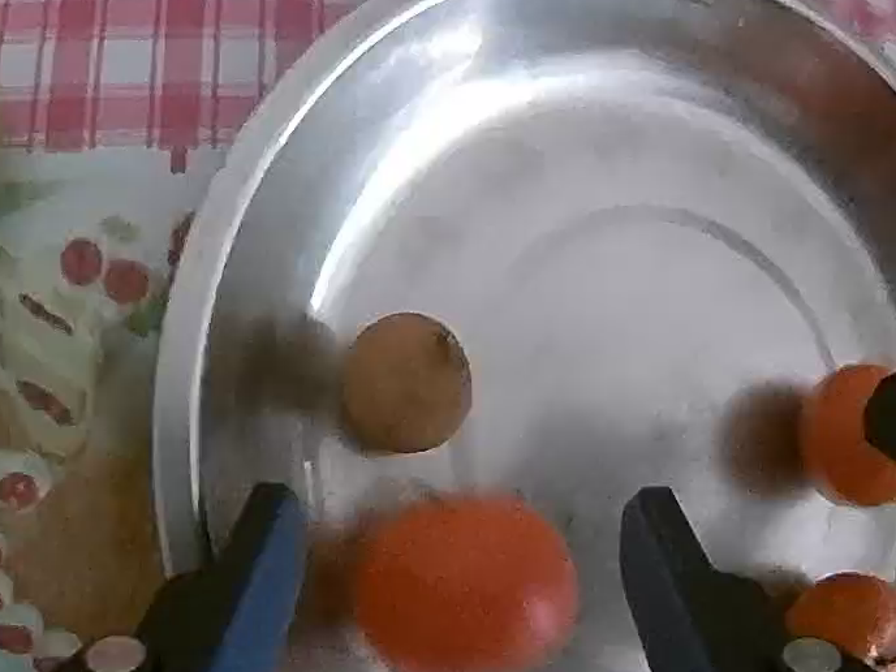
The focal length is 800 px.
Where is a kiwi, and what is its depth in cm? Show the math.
Location: (404, 382)
Edges: (404, 313), (404, 453)
Span in pixels = 453 - 313 = 140 px
Real span ≈ 2.7 cm
Depth = focal length × real span / span in pixels = 800 × 2.7 / 140 = 15.4 cm
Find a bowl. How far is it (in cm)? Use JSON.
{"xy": [309, 103], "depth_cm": 14.4}
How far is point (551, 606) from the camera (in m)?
0.132
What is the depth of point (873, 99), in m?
0.202
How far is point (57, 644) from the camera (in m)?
0.137
